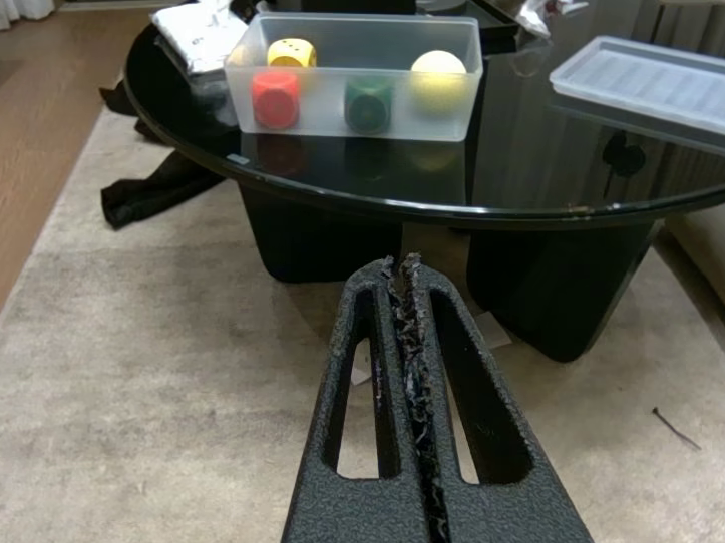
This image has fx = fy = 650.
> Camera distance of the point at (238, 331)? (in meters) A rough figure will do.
Approx. 1.06 metres
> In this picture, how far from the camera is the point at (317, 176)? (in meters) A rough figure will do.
Approx. 0.63 metres
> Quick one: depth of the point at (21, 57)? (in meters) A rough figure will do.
Approx. 2.04 metres
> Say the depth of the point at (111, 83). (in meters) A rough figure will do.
Approx. 1.86 metres
